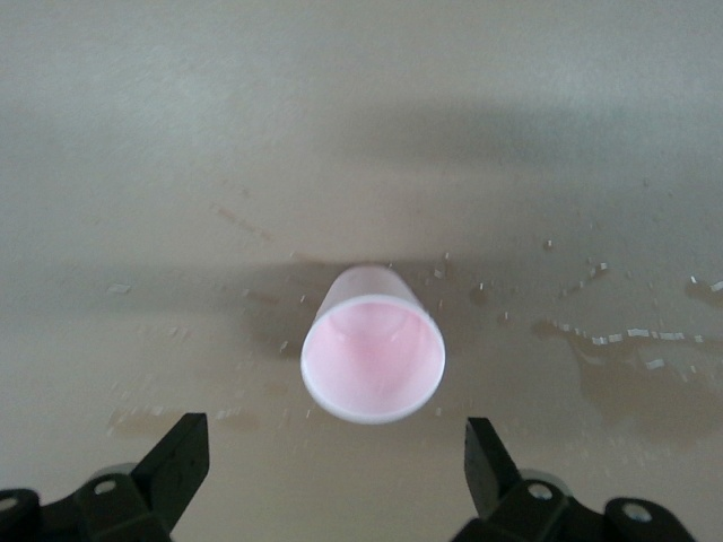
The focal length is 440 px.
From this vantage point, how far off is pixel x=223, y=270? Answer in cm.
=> 30.3 cm
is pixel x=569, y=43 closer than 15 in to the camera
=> yep
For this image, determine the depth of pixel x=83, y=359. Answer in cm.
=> 32.3 cm
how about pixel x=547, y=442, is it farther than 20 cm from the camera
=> yep
